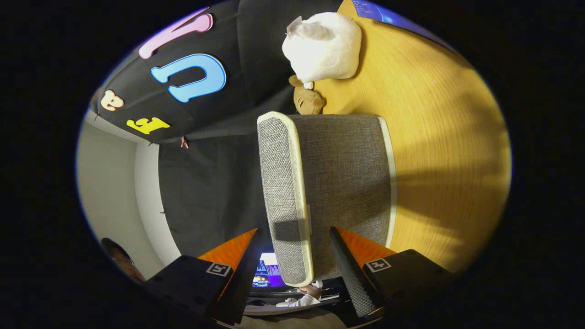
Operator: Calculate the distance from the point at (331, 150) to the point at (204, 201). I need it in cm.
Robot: 117.6 cm
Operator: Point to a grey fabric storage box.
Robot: (343, 173)
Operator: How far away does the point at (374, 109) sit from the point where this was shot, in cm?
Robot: 20.3 cm
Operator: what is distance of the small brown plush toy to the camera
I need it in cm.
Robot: 38.7 cm
